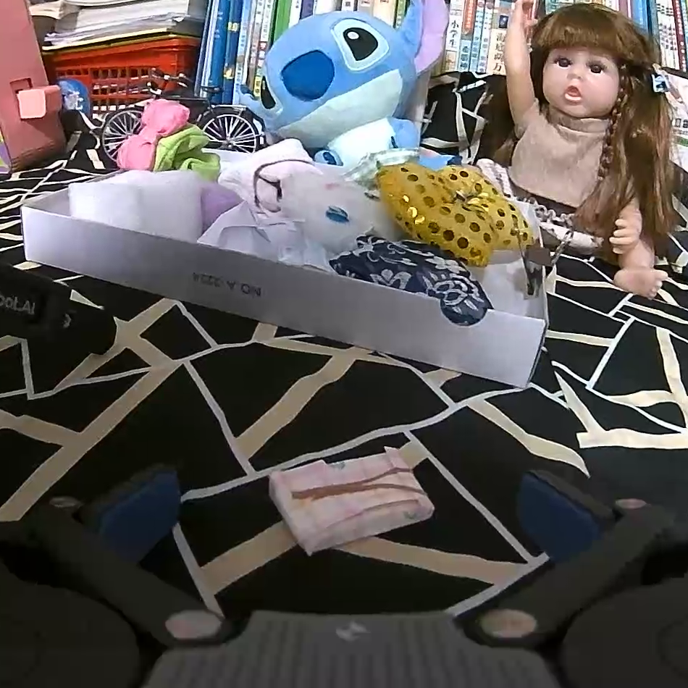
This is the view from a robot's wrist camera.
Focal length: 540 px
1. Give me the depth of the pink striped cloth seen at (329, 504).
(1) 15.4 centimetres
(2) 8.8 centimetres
1
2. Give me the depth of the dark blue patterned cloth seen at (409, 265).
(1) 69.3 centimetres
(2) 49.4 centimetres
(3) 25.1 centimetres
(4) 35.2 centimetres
3
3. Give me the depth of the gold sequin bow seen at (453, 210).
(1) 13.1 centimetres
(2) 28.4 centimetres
2
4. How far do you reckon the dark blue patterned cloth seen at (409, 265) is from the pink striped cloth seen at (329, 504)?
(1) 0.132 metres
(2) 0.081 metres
1
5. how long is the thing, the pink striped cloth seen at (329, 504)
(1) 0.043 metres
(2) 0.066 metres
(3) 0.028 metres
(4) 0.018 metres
1
